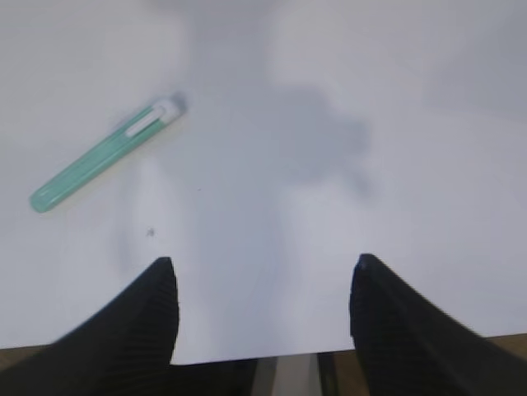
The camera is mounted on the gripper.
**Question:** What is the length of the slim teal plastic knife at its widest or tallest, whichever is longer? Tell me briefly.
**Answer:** 12.6 centimetres.

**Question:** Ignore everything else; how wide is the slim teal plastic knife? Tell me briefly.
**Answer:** I'd estimate 1.6 centimetres.

